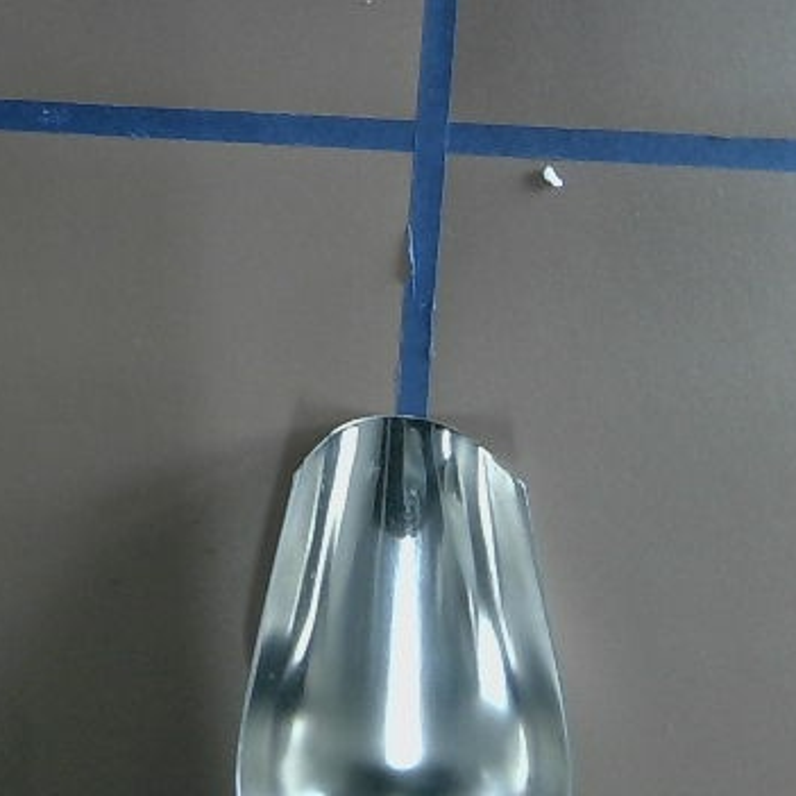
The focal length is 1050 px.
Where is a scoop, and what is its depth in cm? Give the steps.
Location: (404, 670)
Endpoints: (264, 606), (543, 606)
Span in pixels = 543 − 264 = 279 px
Physical span ≈ 8.6 cm
Depth = focal length × physical span ÷ span in pixels = 1050 × 8.6 ÷ 279 = 32.4 cm
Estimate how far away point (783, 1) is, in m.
0.33
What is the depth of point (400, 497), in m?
0.32
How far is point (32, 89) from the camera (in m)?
0.34
